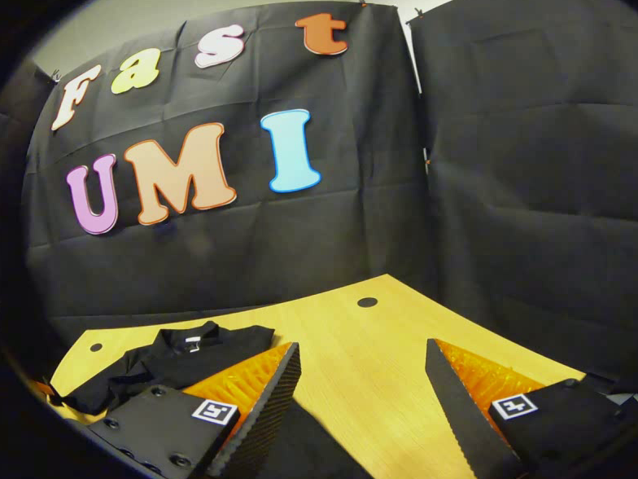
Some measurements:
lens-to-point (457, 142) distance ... 79.4 centimeters.
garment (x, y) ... (172, 365)
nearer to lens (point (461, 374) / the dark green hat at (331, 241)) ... Not in this picture.
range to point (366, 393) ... 33.6 centimeters.
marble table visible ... No.
